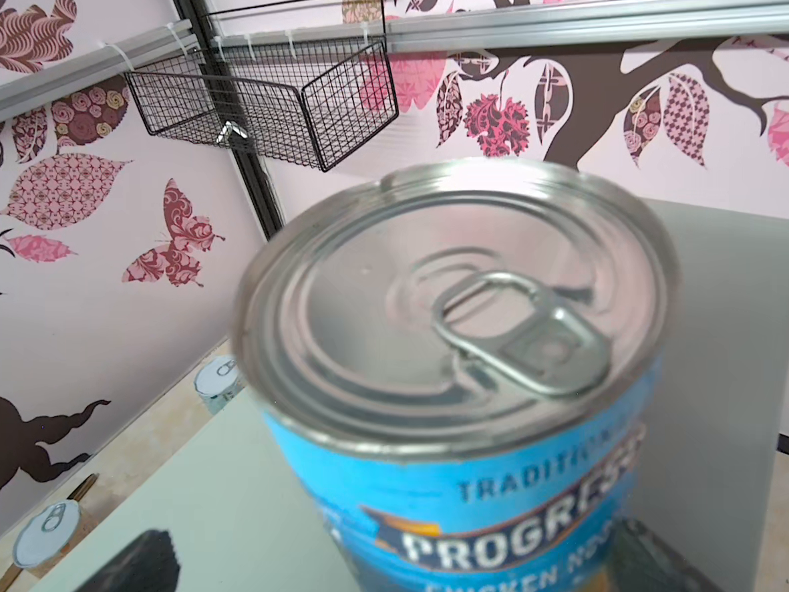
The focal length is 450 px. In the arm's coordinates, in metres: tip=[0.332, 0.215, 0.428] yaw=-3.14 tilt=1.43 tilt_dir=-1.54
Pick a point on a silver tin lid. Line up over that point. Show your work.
Silver tin lid: at (455, 309)
Spot straight below the gripper: (384, 547)
Gap right in the image ≈ 0.021 m
Gap up in the image ≈ 0.019 m
Image right, in the arm's axes = (cos(yaw), sin(yaw)) = (cos(-3.14), sin(-3.14)) = (-1.000, -0.002)
Image up, in the arm's axes = (-sin(yaw), cos(yaw)) = (0.002, -1.000)
Move = gap right × image right + gap up × image up = 0.021 × (-1.000, -0.002) + 0.019 × (0.002, -1.000) = (-0.021, -0.019) m
New position = tip + move = (0.332, 0.215) + (-0.021, -0.019) = (0.311, 0.196) m
Distance to move = √((-0.021)² + (-0.019)²) = 0.028 m
Lined up before moving (within 0.02 m)? 0.028 ≥ 0.02, so no
